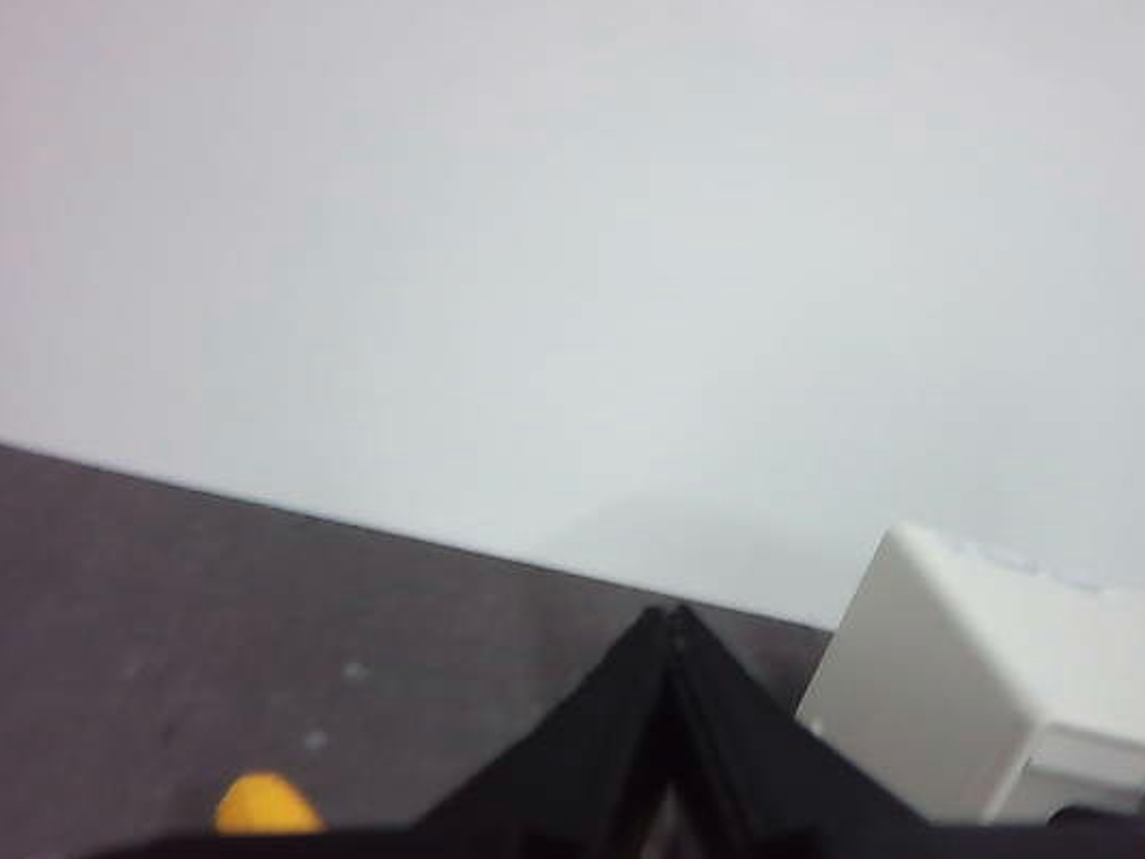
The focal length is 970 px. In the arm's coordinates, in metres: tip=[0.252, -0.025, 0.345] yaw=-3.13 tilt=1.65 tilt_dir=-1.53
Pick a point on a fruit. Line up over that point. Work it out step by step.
Fruit: pixel (267, 804)
Going straight down, the gripper lands: below the picture
Offset right in the picture ≈ -0.094 m
Offset up in the picture ≈ 0.290 m
Picture right, in the arm's axes = (cos(yaw), sin(yaw)) = (cos(-3.13), sin(-3.13)) = (-1.000, -0.012)
Picture up, in the arm's axes = (-sin(yaw), cos(yaw)) = (0.012, -1.000)
Move = offset right × picture right + offset up × picture up = -0.094 × (-1.000, -0.012) + 0.290 × (0.012, -1.000) = (0.097, -0.289) m
New position = tip + move = (0.252, -0.025) + (0.097, -0.289) = (0.349, -0.314) m
Length of the move = √(0.097² + (-0.289)²) = 0.305 m
Lined up before the move (within 0.02 m)? 0.305 ≥ 0.02, so no
